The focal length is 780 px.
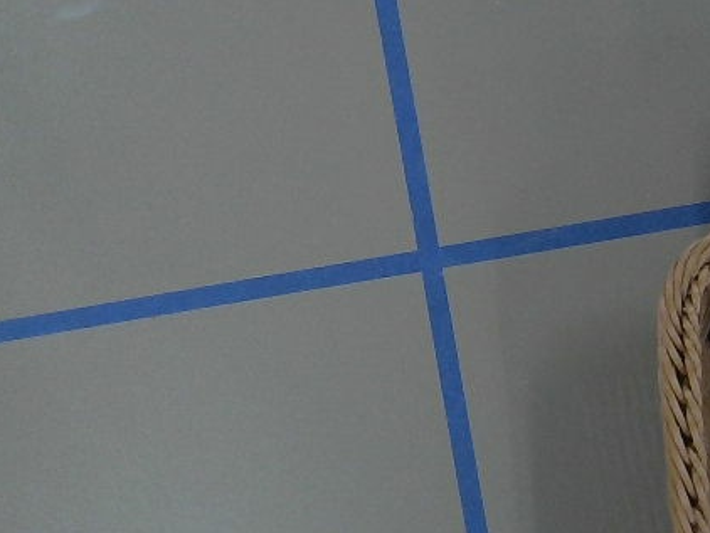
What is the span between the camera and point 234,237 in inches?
14.83

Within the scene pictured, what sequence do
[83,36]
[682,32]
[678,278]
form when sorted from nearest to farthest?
[678,278] → [682,32] → [83,36]

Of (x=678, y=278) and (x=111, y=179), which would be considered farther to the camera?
(x=111, y=179)

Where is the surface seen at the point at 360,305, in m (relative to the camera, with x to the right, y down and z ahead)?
(0.003, 0.018, 0.373)

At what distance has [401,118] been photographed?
364 millimetres

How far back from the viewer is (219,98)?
37.2 cm

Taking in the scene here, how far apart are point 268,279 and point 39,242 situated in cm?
11.3

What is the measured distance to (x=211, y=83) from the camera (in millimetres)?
371

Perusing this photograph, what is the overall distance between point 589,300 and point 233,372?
6.81 inches

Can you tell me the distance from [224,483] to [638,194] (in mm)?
241

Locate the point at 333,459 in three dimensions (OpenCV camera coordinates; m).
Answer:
(-0.010, 0.093, 0.381)

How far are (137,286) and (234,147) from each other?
0.08 m

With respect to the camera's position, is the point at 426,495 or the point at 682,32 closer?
the point at 682,32

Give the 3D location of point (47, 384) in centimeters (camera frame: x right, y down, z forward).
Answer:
(-15.0, 5.7, 39.3)

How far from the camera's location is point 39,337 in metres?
0.39

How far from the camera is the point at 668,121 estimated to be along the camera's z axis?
35.0 cm

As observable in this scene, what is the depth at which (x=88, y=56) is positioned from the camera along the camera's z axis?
377 millimetres

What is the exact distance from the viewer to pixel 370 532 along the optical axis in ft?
1.25

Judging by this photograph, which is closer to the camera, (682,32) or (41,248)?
(682,32)

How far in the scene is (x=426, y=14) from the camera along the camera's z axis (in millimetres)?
358

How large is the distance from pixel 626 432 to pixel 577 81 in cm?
16.6

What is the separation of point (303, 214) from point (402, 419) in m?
0.11

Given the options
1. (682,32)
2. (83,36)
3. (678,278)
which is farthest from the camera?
(83,36)
